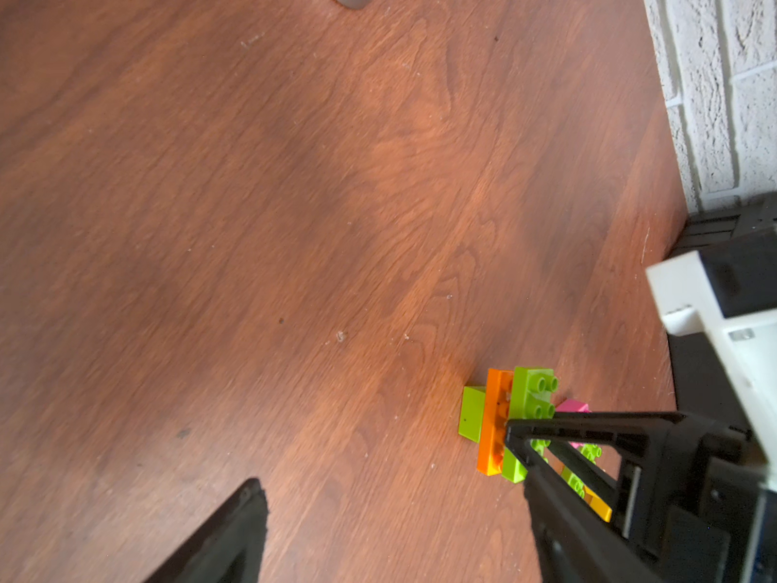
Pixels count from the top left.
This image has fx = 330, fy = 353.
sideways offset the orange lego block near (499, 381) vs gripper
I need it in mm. 66 right
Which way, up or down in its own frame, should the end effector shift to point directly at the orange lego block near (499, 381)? down
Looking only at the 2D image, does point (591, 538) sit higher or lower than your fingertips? Lower.
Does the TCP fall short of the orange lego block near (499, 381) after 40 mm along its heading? Yes.
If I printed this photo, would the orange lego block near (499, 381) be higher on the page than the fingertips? Yes.
